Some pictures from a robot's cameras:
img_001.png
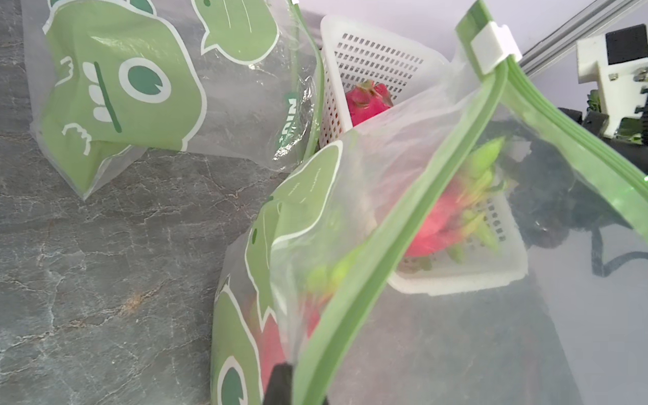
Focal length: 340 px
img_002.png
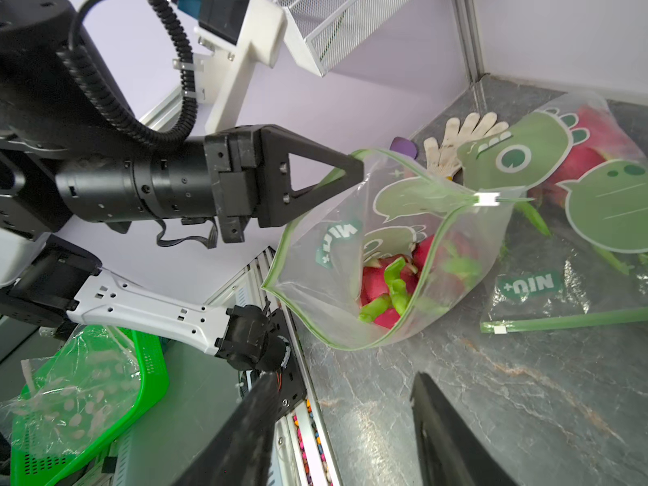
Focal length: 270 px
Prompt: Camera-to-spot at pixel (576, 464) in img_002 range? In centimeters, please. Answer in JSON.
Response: {"answer_cm": 26.4}

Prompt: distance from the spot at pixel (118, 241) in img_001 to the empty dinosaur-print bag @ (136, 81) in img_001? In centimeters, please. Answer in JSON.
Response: {"answer_cm": 14.3}

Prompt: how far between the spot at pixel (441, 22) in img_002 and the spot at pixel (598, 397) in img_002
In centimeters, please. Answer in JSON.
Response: {"answer_cm": 72.5}

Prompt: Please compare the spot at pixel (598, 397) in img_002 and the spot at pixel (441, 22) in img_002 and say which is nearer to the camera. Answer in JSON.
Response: {"answer": "spot at pixel (598, 397) in img_002"}

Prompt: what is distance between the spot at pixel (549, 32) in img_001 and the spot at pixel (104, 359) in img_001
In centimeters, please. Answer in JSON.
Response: {"answer_cm": 89.1}

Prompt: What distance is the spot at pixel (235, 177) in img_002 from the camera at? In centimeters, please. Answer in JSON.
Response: {"answer_cm": 16.5}

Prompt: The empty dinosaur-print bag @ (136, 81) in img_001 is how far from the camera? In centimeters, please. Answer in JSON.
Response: {"answer_cm": 27.8}

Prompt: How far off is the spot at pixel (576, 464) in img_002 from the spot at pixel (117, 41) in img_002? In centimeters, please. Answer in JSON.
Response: {"answer_cm": 83.1}

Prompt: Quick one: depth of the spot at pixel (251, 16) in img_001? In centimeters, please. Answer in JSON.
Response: {"answer_cm": 36.6}

